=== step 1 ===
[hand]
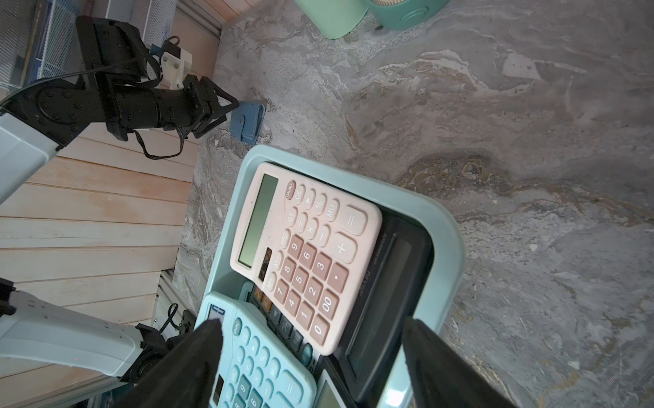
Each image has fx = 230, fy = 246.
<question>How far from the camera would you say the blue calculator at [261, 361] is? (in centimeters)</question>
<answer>About 21.2 cm.</answer>
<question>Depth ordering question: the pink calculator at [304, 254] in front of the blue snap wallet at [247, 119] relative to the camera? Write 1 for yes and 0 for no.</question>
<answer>1</answer>
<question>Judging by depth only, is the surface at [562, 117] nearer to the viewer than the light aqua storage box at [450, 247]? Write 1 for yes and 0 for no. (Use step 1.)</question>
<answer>0</answer>
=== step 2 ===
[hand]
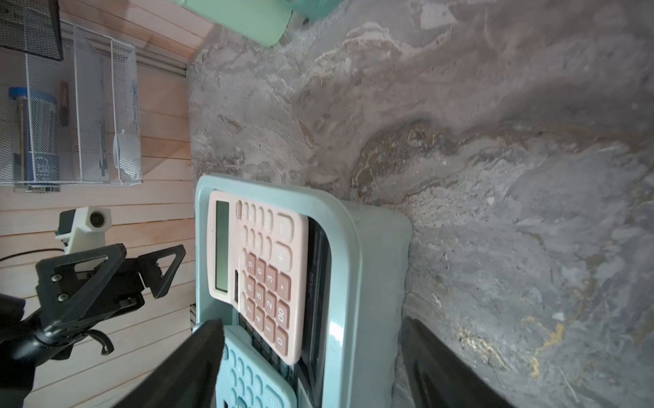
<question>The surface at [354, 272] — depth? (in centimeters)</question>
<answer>Somewhere near 11.5 cm.</answer>
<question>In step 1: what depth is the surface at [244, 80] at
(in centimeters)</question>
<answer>Around 55.1 cm.</answer>
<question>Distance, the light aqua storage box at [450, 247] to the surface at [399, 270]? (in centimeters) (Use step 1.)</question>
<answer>My estimate is 4.1 cm.</answer>
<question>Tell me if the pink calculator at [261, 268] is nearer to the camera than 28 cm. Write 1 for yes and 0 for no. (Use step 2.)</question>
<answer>1</answer>
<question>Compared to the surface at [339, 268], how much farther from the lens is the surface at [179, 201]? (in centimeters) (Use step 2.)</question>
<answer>Just about 61.9 cm.</answer>
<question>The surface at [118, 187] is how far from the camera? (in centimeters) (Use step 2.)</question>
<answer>Approximately 63.2 cm.</answer>
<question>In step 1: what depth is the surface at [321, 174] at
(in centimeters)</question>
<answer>Roughly 17.8 cm.</answer>
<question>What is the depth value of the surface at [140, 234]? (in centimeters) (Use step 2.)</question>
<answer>Around 66.8 cm.</answer>
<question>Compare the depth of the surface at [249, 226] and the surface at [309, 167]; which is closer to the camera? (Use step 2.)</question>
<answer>The nearer one is the surface at [249, 226].</answer>
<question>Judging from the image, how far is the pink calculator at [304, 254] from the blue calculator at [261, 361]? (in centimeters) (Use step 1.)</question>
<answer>Straight line: 10.4 cm.</answer>
